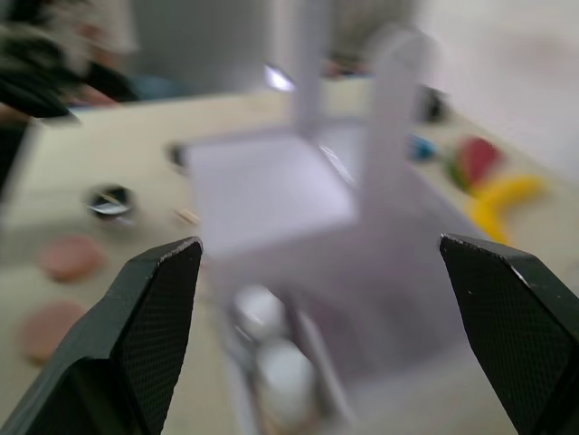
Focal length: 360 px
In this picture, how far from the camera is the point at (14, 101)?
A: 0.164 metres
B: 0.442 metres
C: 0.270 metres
C
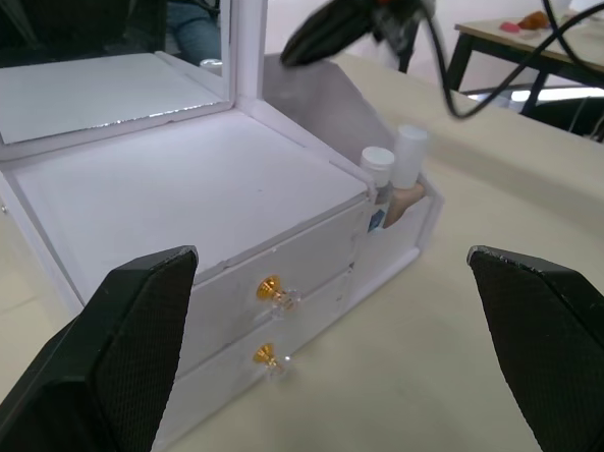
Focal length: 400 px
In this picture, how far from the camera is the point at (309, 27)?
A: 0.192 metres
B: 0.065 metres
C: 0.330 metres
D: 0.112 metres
C
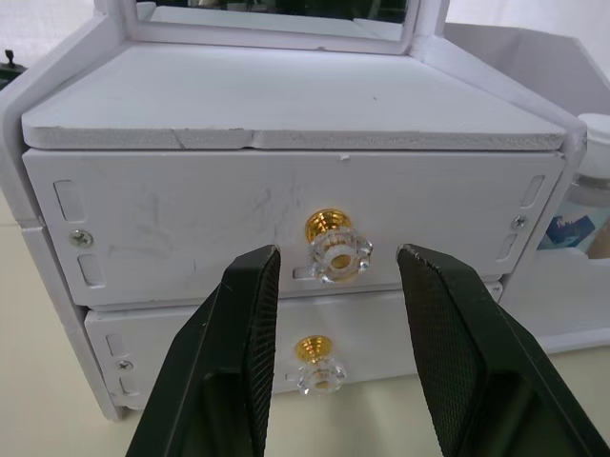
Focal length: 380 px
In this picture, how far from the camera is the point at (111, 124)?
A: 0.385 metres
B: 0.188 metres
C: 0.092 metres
C
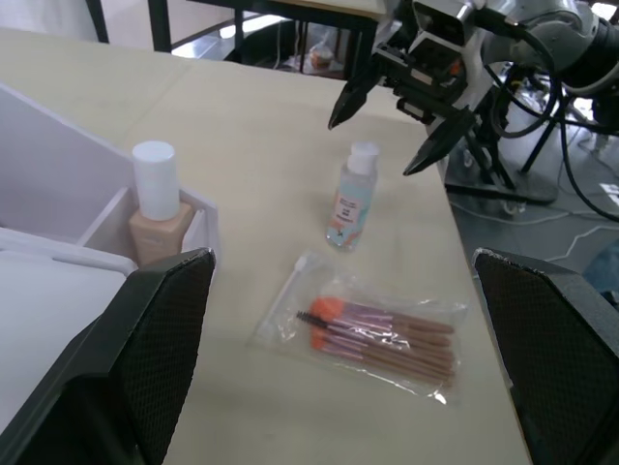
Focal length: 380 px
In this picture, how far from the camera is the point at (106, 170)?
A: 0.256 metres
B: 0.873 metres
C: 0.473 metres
A
